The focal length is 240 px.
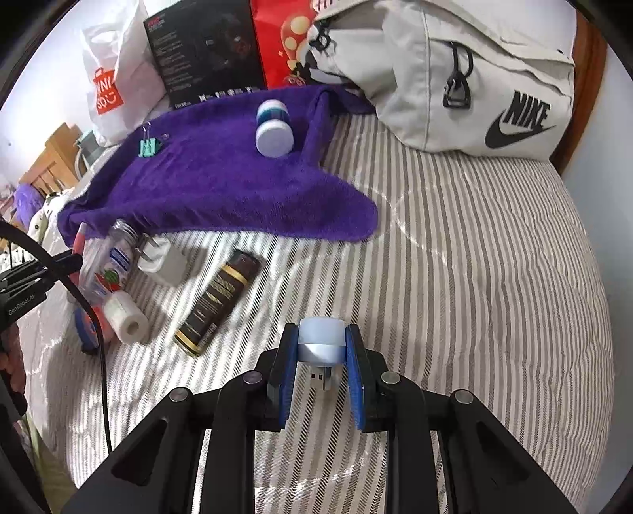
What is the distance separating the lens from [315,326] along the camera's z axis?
0.111 metres

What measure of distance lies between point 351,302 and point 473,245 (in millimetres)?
109

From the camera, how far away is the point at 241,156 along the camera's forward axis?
0.228 meters

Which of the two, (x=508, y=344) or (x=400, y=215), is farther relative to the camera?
(x=400, y=215)

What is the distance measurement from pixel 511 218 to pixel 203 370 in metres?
0.283

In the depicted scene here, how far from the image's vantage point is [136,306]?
14.3 cm

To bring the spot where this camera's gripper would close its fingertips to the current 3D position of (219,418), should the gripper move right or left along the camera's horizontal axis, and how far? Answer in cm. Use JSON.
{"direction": "left", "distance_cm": 3.1}

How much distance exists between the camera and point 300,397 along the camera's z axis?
125 mm

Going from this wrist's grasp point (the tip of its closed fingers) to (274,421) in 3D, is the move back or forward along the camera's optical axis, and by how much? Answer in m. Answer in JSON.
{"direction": "back", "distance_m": 0.064}

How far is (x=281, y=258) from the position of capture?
169mm

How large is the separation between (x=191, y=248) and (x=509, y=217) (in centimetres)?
28.7

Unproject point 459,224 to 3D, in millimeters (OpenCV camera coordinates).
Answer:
(112, -37, 174)

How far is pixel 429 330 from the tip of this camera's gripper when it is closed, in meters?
0.066

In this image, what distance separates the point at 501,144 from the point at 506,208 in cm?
7.7

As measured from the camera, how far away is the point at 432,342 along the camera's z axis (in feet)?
0.440

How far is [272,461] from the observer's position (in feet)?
0.347

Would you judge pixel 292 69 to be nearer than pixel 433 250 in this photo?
No

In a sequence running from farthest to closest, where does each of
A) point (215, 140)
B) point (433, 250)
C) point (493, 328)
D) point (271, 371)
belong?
point (215, 140)
point (433, 250)
point (493, 328)
point (271, 371)

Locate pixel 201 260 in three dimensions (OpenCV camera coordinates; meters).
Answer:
(-0.094, -0.007, 0.175)

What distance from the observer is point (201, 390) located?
0.419ft

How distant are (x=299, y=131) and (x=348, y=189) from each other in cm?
13.8

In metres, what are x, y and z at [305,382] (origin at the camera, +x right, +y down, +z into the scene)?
(-0.009, 0.065, 0.128)

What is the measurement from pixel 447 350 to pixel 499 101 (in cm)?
23.1

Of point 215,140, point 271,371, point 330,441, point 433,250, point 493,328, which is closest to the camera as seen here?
point 271,371

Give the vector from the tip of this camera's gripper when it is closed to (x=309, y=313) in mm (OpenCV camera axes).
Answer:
(-8, -9, 20)

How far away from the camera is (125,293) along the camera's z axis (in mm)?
142

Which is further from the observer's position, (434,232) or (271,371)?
(434,232)
